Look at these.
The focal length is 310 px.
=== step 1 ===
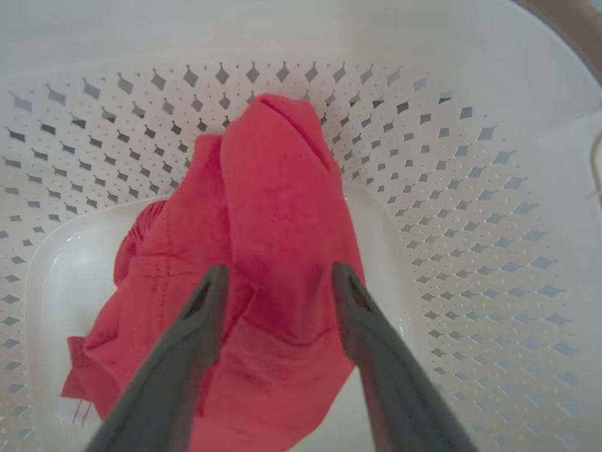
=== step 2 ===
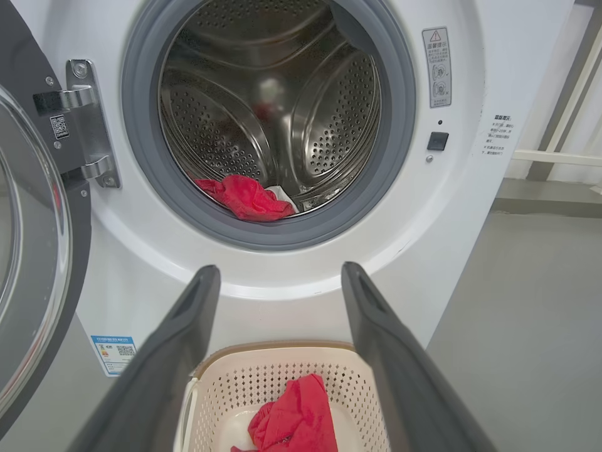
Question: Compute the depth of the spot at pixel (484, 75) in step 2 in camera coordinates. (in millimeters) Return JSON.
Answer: {"value_mm": 335}

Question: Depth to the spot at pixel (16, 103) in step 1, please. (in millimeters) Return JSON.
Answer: {"value_mm": 165}

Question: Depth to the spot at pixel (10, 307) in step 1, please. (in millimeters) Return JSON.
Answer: {"value_mm": 211}

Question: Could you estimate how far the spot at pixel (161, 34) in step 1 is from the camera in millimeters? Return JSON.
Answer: {"value_mm": 155}

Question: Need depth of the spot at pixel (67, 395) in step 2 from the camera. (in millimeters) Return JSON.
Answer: {"value_mm": 518}

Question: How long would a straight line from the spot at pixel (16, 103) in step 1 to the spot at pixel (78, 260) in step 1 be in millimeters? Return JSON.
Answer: {"value_mm": 116}

